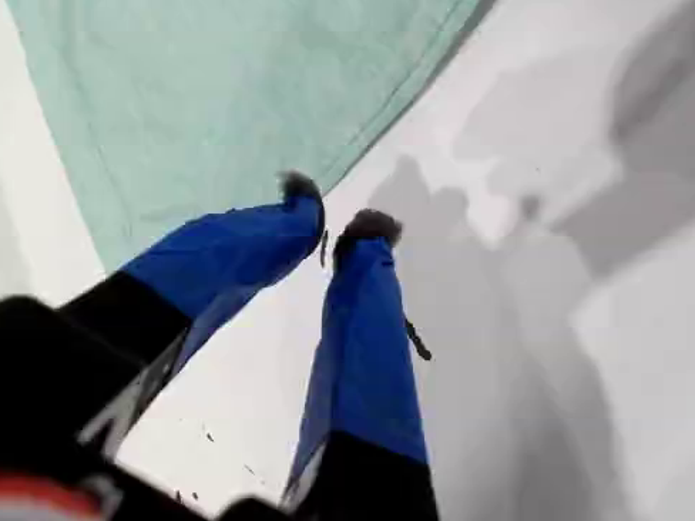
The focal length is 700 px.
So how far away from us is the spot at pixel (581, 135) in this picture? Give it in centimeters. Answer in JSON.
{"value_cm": 17.7}
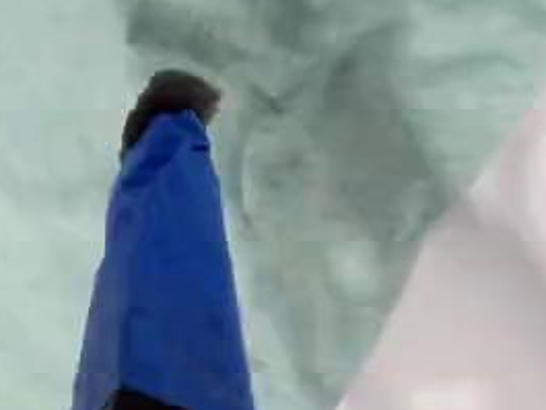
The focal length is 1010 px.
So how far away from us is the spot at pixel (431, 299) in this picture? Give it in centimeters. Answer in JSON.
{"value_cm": 27.5}
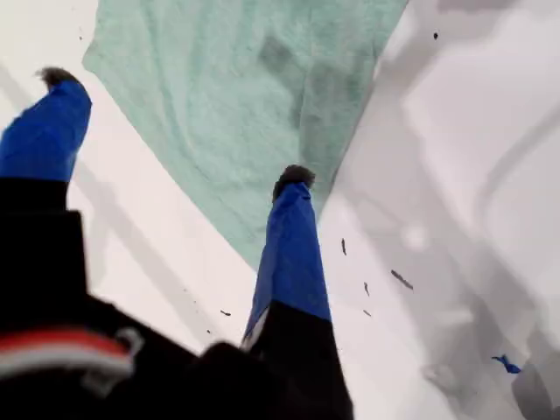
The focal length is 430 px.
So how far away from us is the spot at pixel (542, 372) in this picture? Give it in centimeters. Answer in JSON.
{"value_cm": 25.5}
